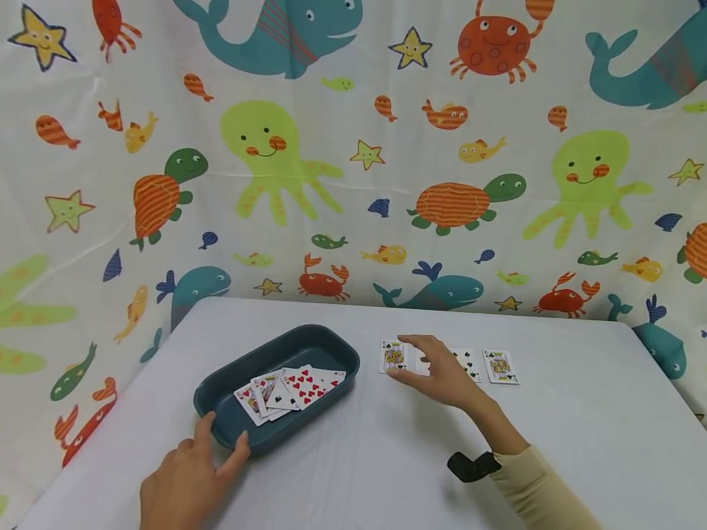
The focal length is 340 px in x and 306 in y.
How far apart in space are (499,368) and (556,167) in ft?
1.448

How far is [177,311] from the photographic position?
2.687 feet

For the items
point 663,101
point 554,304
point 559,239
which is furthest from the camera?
point 554,304

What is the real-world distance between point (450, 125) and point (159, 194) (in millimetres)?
541

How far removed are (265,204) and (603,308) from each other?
2.818 ft

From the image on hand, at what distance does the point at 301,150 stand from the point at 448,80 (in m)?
0.300

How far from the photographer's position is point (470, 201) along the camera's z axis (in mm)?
669

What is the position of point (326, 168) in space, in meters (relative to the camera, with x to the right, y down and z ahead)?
(-0.050, -0.209, 0.683)

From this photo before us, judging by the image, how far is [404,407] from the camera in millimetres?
591

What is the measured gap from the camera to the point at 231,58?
600 mm

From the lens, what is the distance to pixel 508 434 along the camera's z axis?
402mm

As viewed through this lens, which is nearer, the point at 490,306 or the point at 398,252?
the point at 398,252

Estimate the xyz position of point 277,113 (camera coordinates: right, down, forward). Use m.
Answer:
(-0.134, -0.304, 0.649)

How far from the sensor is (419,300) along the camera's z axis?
33.74 inches

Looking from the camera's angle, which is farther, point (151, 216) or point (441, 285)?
point (441, 285)

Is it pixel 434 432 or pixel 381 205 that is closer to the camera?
pixel 434 432

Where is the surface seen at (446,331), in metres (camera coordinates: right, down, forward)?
(0.208, 0.166, 0.747)

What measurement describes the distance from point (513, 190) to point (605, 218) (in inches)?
8.49

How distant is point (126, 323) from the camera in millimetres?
638

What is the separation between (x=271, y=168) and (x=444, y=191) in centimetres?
34.8

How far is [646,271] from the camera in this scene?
2.315ft

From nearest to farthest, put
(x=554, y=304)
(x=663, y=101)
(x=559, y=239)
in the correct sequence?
(x=663, y=101)
(x=559, y=239)
(x=554, y=304)

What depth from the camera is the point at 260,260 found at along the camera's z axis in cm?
84.9
